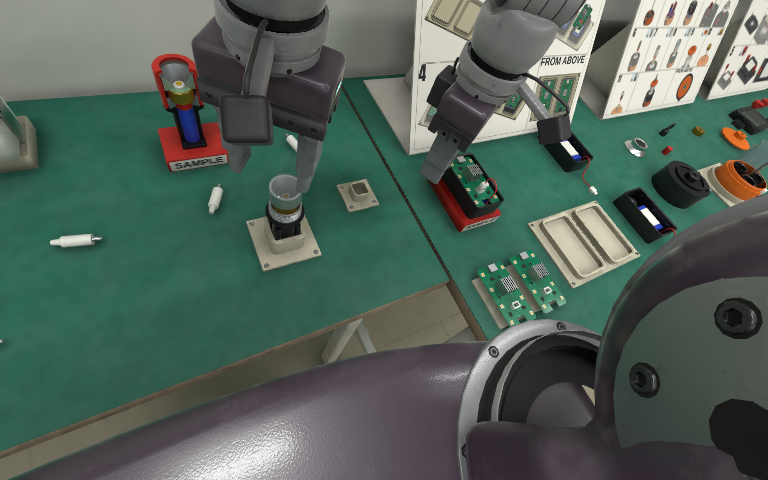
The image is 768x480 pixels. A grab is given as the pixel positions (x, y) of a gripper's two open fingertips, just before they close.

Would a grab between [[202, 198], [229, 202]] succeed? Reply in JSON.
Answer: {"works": true}

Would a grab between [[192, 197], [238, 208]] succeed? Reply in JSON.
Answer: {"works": true}

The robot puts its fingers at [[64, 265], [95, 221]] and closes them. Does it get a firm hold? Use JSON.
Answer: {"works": true}

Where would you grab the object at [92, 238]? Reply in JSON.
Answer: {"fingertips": [[78, 231], [78, 256]]}

